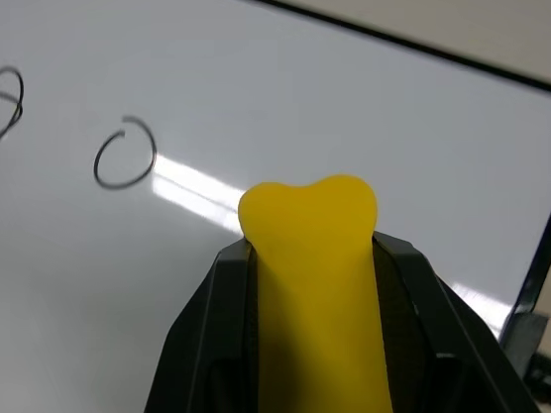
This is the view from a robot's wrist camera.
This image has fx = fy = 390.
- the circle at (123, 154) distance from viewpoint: 15 centimetres
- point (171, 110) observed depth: 15 centimetres
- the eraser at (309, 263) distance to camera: 9 centimetres
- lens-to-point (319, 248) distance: 9 centimetres
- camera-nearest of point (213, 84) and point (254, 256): point (254, 256)
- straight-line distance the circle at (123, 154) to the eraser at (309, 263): 9 centimetres
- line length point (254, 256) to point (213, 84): 8 centimetres
